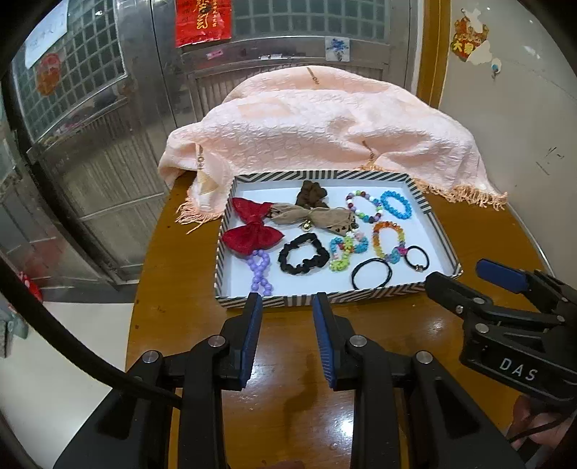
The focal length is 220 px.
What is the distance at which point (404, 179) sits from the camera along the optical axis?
15.04 inches

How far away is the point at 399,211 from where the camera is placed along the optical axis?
0.36m

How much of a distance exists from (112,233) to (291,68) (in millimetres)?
1122

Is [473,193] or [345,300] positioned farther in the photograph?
[473,193]

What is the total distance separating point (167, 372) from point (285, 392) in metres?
0.18

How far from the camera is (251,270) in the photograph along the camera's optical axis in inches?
11.44

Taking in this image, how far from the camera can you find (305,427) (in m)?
0.17

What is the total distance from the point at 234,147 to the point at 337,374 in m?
0.41

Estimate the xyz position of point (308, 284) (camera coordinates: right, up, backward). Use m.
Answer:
(0.026, -0.054, -0.279)

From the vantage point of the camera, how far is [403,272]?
0.28 m

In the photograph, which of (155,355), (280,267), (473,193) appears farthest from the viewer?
(473,193)

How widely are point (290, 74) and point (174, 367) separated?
0.64 metres

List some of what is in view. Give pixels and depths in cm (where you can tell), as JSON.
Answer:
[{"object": "black scrunchie", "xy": [304, 254], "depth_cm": 30.8}, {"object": "striped-rim white tray", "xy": [438, 231], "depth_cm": 29.5}, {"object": "peach fringed cloth", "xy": [324, 126], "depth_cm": 37.3}, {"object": "red bow", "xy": [252, 231], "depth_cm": 30.9}, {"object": "purple bead string", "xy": [261, 270]}, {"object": "tan bow", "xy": [313, 216], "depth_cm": 32.3}]

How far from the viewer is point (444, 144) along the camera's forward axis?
0.34 metres

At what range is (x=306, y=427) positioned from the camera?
6.81 inches

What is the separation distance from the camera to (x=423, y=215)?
33.2 centimetres

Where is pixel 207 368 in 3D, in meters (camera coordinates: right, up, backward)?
(-0.027, -0.043, -0.062)

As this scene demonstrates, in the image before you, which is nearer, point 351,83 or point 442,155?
point 442,155
